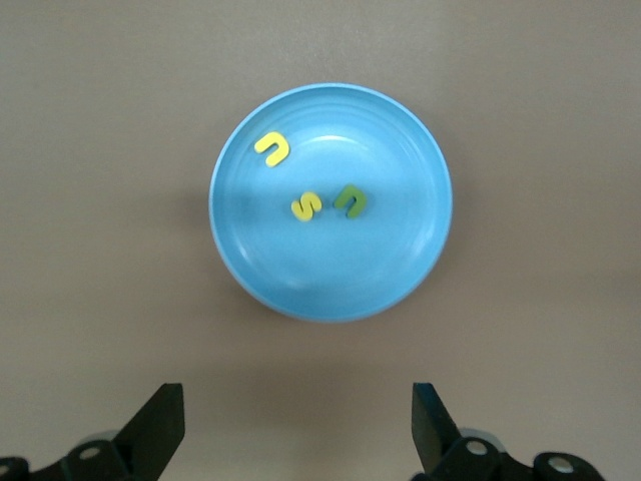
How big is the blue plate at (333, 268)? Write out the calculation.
Physical span ≈ 19.4 cm
Edge pixels: (209, 202), (452, 202)
Span in pixels = 452 - 209 = 243 px
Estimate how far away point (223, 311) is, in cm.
36.5
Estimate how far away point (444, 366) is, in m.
0.39
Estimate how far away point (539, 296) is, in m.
0.37
